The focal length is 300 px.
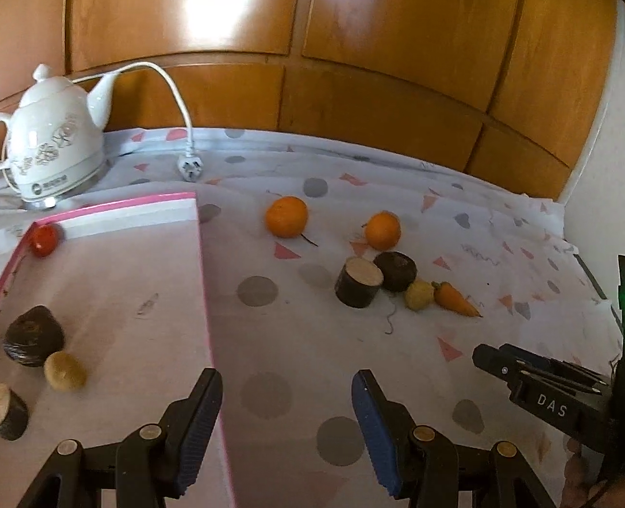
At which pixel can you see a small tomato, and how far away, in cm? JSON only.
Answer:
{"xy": [44, 241], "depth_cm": 19.7}

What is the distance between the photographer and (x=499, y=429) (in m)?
0.162

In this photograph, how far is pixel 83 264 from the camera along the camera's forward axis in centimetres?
20.4

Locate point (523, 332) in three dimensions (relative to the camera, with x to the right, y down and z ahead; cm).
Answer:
(23.5, 7.5, 25.5)

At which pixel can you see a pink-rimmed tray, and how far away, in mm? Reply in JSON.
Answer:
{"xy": [168, 282], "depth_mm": 207}

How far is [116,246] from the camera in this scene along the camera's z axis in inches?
8.94

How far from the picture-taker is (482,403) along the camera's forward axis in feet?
0.590

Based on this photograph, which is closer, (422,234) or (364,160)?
(422,234)

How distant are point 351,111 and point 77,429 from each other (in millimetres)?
526

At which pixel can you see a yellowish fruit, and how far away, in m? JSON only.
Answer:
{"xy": [65, 370], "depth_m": 0.115}

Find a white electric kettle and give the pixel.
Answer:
(48, 154)

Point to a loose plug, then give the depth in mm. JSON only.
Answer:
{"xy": [189, 169], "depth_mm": 343}

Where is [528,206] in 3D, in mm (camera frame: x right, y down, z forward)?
(488, -126, 531)

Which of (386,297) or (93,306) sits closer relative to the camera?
(93,306)

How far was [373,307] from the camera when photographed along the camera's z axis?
23.6 cm

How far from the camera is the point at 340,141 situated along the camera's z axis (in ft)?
1.557

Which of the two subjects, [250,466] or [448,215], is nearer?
[250,466]

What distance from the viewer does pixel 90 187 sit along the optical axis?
309mm

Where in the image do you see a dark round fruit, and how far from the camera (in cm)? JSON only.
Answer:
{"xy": [32, 335], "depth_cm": 11.9}

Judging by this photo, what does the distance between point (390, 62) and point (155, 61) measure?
0.367m

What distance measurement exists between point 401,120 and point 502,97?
238 millimetres

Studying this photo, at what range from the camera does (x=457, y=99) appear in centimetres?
44.8

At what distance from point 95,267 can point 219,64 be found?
35.1cm
